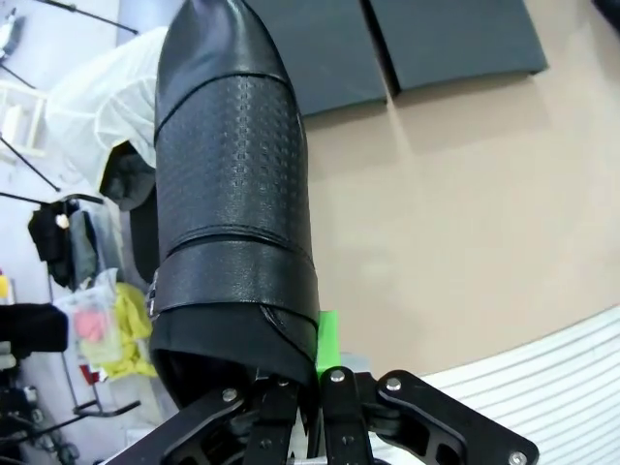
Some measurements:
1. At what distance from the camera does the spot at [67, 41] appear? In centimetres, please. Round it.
From the viewpoint of this photo, the spot at [67, 41] is 179 centimetres away.
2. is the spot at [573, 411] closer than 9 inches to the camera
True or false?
false
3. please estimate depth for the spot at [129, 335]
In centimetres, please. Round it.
The distance between the lens and the spot at [129, 335] is 131 centimetres.
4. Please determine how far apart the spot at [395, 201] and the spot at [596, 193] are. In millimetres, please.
The segment joining the spot at [395, 201] and the spot at [596, 193] has a length of 302 millimetres.
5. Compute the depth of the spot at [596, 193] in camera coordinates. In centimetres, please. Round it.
The spot at [596, 193] lies at roughly 38 centimetres from the camera.
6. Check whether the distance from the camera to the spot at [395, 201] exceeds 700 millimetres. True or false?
false
